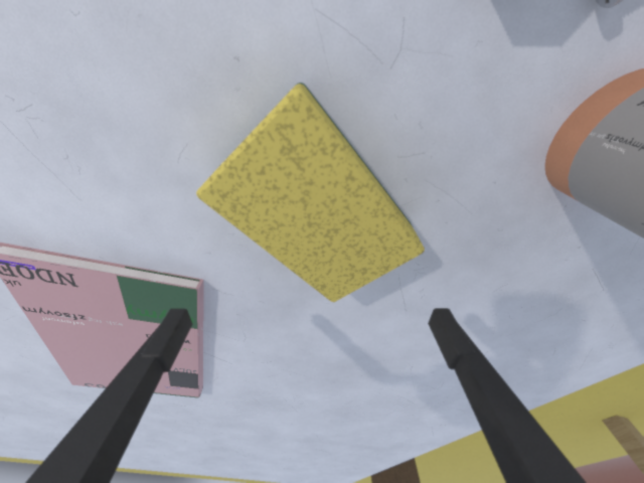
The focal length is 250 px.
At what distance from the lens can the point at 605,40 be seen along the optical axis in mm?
97

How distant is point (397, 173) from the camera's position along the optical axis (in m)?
0.128

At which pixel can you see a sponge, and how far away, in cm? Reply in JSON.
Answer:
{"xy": [311, 200], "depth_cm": 10.8}

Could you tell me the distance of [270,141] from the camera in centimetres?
9.3

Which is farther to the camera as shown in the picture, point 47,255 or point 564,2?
point 47,255

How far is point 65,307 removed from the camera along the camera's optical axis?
0.174 m

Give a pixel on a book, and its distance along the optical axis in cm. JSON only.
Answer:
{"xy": [104, 314], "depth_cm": 17.9}

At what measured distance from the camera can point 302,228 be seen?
4.59 inches

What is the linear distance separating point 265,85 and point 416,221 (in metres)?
0.104

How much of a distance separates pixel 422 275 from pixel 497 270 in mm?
51

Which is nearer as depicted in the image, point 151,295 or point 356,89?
point 356,89

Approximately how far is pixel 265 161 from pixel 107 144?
0.275ft

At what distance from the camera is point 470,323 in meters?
0.206

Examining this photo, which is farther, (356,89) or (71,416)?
(71,416)

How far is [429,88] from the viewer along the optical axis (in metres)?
0.106

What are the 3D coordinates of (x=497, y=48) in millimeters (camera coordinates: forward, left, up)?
(98, -69, 76)

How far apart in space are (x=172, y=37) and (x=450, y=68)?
0.110 m

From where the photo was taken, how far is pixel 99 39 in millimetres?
95

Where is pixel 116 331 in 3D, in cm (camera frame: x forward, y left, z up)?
(19.2, 15.8, -6.9)
